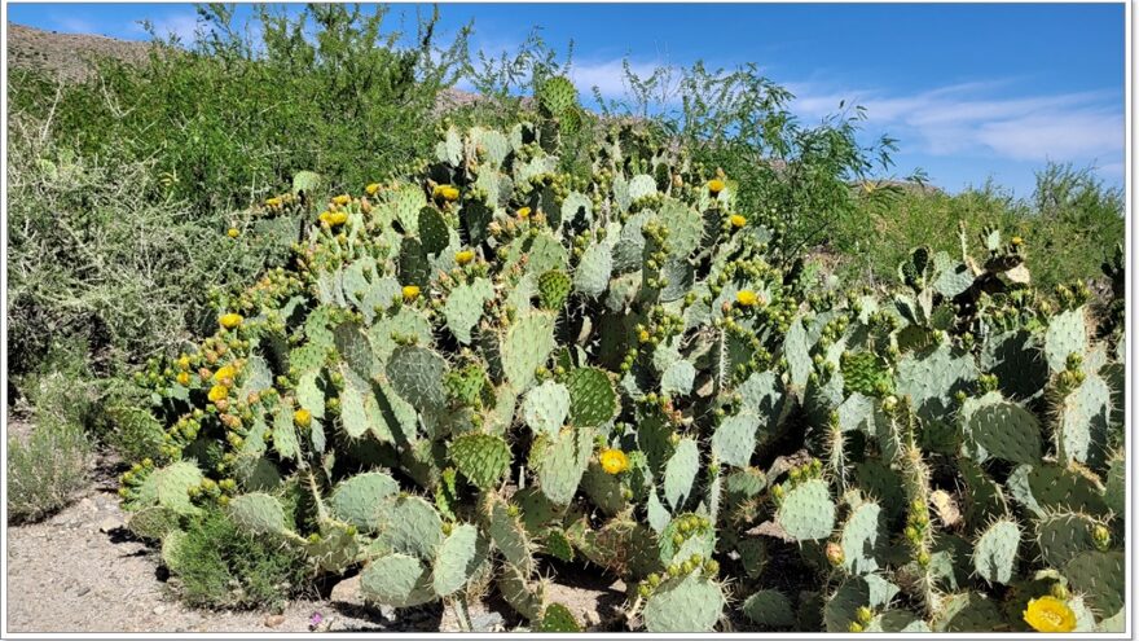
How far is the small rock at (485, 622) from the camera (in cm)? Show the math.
Edges: (471, 623), (505, 621)
True span: about 10.3 cm
Span in pixels = sqrt((505 - 471)^2 + (623 - 621)^2) = 34 px
Focal length: about 910 px
Depth = focal length * true span / span in pixels = 910 * 10.3 / 34 = 275.7 cm
